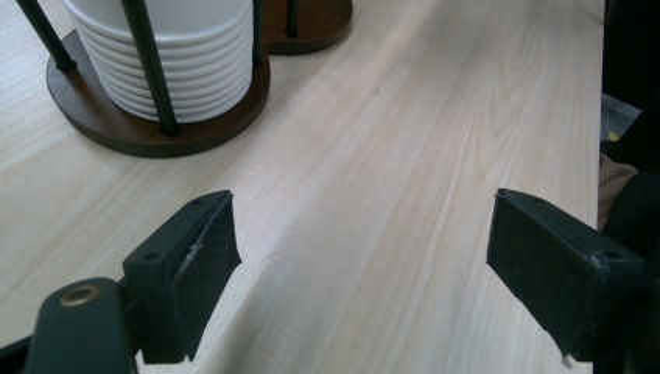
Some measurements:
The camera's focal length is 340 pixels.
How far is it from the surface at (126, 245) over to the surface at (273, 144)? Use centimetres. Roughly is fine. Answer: 8
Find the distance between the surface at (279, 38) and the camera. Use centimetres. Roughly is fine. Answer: 21
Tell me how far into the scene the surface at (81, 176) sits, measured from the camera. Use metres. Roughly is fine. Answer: 0.15
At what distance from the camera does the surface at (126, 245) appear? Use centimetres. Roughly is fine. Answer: 14
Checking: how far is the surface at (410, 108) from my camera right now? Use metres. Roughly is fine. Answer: 0.21
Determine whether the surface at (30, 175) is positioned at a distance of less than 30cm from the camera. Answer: yes
